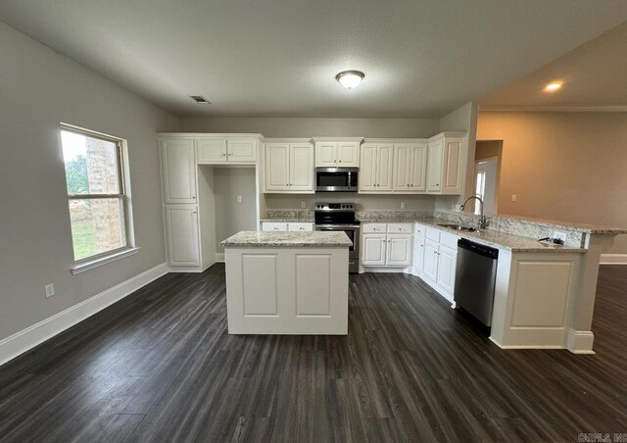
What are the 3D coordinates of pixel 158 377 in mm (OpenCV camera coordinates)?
(-1181, 1189, 1828)

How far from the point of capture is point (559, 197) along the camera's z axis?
470cm

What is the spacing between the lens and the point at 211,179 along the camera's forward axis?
4.57m

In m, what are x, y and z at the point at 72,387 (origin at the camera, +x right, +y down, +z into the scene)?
(-1.75, 1.20, 1.74)

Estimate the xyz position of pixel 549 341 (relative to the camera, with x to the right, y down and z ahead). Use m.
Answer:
(2.17, 1.11, 2.21)

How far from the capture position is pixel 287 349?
2178 millimetres

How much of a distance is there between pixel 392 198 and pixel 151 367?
433 cm

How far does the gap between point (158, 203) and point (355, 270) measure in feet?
11.6

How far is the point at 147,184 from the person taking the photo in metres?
3.75

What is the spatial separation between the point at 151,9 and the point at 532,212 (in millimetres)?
6482

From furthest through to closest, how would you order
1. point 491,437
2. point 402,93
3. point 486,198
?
1. point 486,198
2. point 402,93
3. point 491,437

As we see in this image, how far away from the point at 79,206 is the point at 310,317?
2900 millimetres

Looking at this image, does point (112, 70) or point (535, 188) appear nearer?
point (112, 70)

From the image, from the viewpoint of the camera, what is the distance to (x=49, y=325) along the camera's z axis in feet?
7.63

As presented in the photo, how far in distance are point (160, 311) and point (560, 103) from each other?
22.8ft

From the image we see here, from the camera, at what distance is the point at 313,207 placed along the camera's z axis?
4812 mm

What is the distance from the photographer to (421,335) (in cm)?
239

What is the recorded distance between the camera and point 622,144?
177 inches

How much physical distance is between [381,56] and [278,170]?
2461 mm

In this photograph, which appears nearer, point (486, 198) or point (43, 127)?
point (43, 127)

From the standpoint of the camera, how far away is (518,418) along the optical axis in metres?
1.52

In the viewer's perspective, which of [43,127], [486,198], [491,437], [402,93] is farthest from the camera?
[486,198]
